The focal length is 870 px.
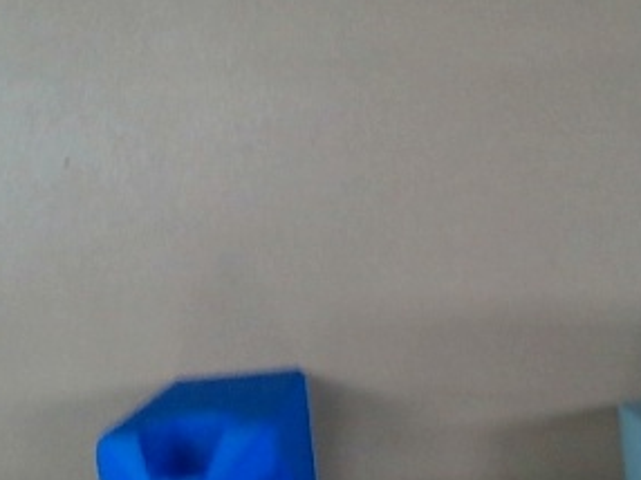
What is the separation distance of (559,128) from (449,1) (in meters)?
0.06

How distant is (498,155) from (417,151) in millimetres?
27

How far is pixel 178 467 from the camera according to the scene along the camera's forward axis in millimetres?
213

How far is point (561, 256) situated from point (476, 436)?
0.218 feet

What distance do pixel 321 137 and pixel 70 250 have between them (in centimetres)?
9.4

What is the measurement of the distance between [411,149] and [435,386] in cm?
8.0

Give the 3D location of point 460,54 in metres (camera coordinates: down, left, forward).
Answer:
(-0.061, -0.047, 0.288)

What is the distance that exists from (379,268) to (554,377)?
0.07m

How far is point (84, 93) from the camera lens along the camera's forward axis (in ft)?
0.98

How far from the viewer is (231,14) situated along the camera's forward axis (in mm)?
294

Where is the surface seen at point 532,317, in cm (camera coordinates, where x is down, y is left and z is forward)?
(2.6, -7.1, 28.6)

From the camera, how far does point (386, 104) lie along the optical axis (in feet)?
0.95

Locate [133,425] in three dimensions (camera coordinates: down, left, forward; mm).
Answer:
(49, 49, 228)

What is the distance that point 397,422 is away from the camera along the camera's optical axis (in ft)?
0.95

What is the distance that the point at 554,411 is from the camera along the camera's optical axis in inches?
11.21

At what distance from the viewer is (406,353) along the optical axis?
289mm

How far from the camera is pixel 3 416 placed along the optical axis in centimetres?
30.0

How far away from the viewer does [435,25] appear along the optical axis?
0.29m
